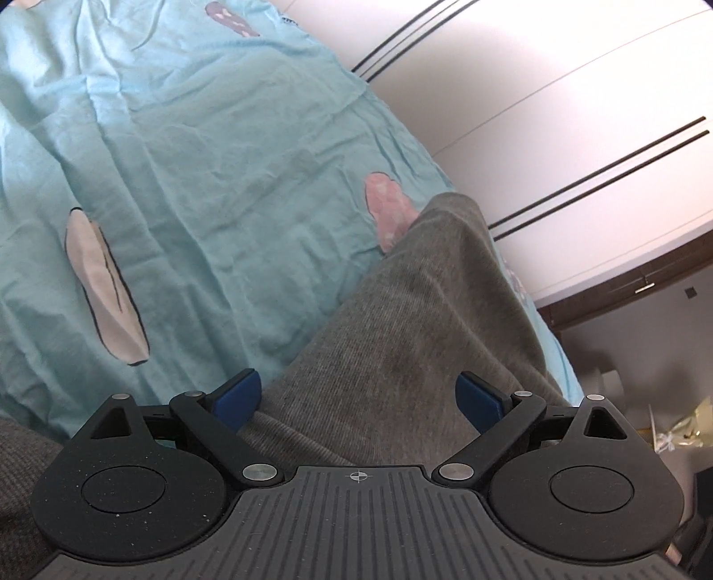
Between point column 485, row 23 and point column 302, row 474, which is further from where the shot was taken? point column 485, row 23
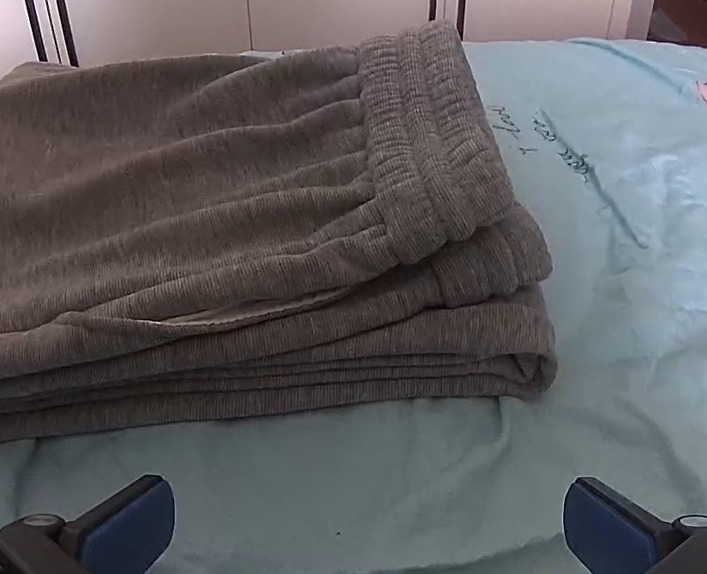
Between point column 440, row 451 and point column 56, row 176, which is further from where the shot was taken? point column 56, row 176
